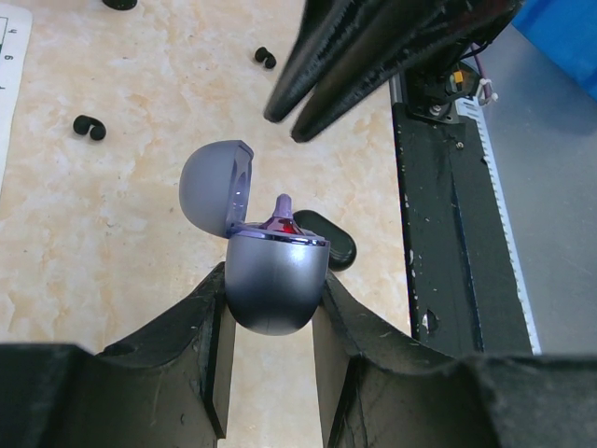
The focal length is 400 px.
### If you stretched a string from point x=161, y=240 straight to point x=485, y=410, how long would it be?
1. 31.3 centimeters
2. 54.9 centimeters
1

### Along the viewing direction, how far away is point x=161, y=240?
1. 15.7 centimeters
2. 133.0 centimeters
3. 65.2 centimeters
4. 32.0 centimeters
4

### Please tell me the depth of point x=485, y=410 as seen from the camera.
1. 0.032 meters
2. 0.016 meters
1

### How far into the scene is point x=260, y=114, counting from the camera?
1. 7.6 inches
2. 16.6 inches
2

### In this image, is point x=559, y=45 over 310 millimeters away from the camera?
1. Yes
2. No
1

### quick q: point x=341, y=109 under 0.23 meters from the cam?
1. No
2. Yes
2

